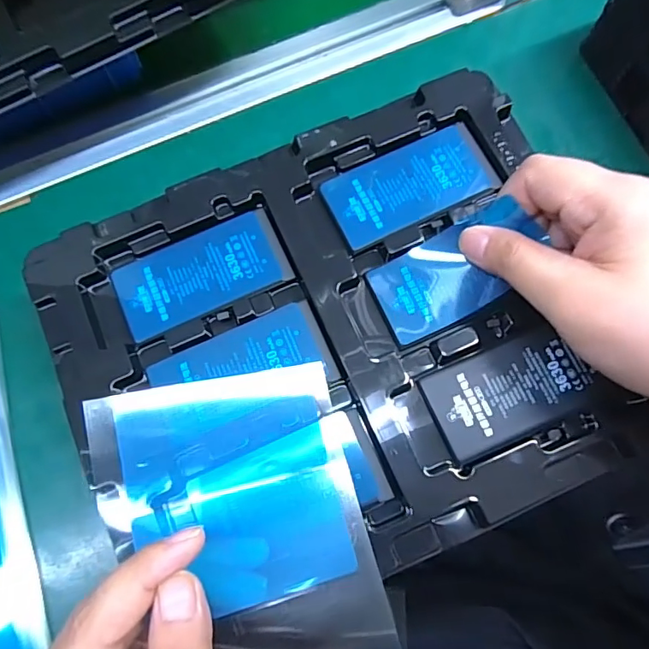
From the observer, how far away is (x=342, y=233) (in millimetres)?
264

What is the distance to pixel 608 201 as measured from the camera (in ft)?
0.62

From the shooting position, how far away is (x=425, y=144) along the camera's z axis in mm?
279

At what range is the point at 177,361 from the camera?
0.25 meters

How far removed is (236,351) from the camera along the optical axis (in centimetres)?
24.6

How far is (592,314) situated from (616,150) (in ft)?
0.66

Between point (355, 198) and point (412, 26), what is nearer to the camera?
point (355, 198)

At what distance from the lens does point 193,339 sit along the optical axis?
0.25 metres

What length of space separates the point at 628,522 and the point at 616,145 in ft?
0.79

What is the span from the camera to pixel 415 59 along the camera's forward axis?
36.3 cm

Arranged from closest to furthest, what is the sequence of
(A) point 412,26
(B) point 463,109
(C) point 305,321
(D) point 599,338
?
1. (D) point 599,338
2. (C) point 305,321
3. (B) point 463,109
4. (A) point 412,26

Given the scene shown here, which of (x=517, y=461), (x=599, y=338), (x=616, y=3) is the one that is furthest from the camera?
(x=616, y=3)

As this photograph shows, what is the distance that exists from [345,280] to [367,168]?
68 millimetres

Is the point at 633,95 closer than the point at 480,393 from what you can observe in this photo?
No

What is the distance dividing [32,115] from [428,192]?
0.874ft

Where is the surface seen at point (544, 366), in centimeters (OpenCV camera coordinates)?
(10.4, 2.1, 24.2)

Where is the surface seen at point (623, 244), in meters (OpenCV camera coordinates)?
(0.107, -0.028, 0.186)

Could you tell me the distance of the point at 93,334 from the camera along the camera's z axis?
247mm

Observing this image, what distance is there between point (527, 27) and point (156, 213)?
0.30 metres

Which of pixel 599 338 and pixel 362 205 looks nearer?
pixel 599 338

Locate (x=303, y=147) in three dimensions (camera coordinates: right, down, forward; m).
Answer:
(-0.013, -0.095, 0.273)

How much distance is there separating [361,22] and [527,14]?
0.12 metres

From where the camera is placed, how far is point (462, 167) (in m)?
0.27
